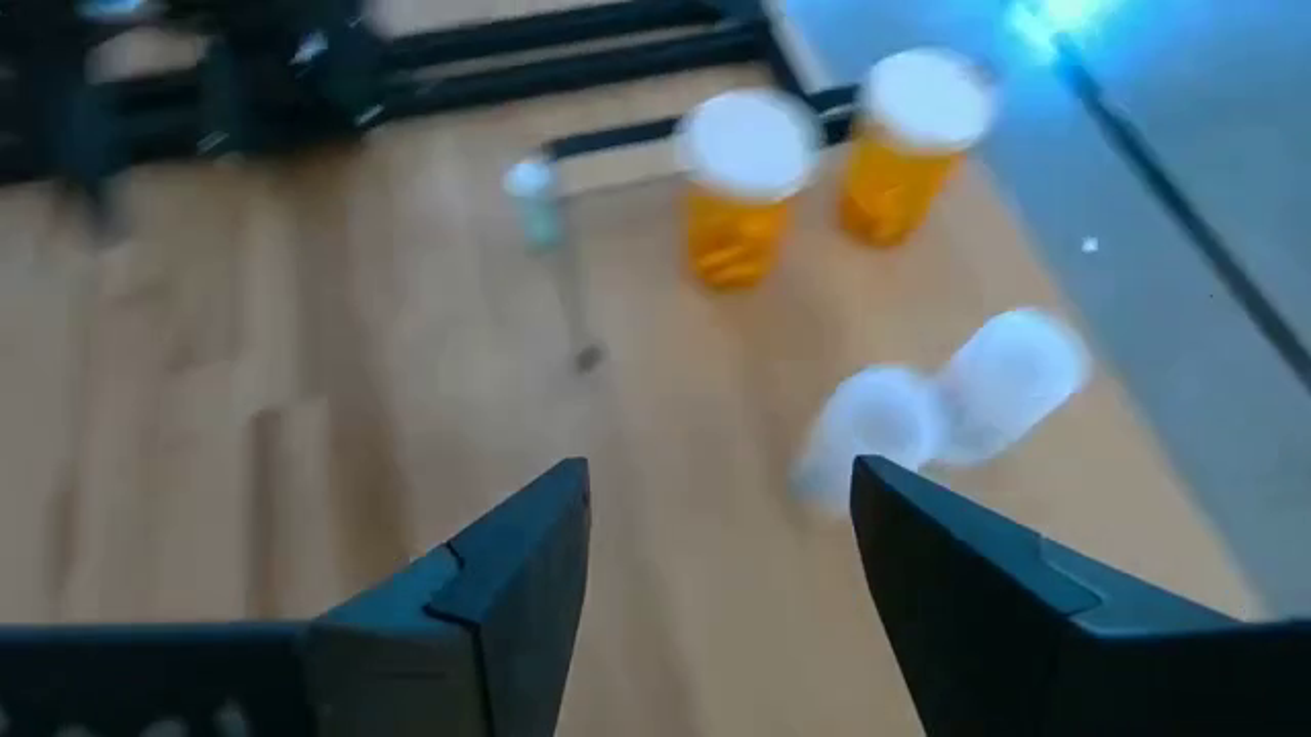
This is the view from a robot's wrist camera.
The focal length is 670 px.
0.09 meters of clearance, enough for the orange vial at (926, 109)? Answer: Yes
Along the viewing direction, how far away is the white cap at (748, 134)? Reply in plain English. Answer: From the lens, the white cap at (748, 134) is about 0.22 meters away.
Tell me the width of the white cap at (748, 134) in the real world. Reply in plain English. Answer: The white cap at (748, 134) is roughly 0.05 meters across.
